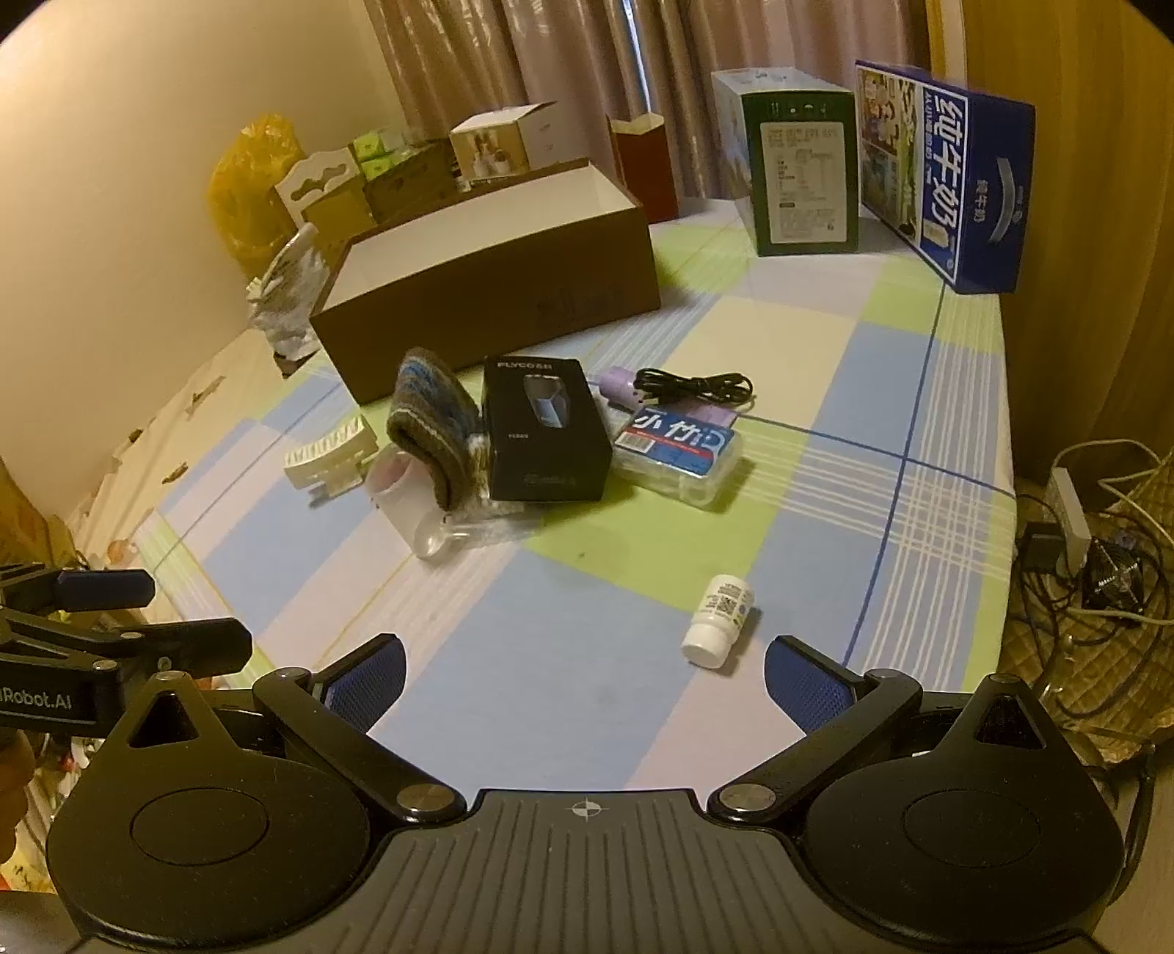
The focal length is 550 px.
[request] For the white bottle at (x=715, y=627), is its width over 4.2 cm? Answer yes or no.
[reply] No
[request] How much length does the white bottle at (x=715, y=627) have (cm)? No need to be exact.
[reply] 5 cm
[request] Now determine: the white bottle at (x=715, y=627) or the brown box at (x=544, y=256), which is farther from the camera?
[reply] The brown box
